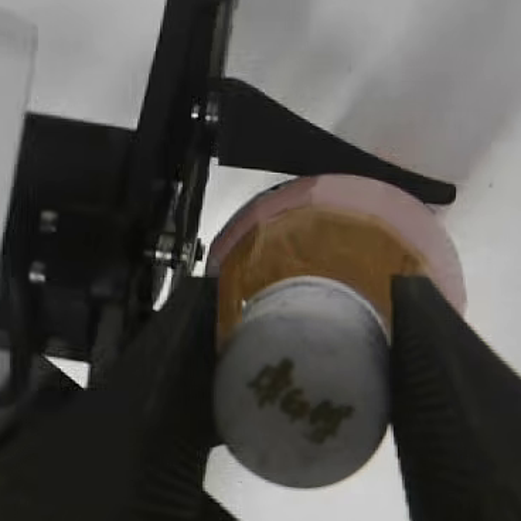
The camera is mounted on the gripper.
hand lateral shift for the cap at [302, 380] (m): left by 0.001
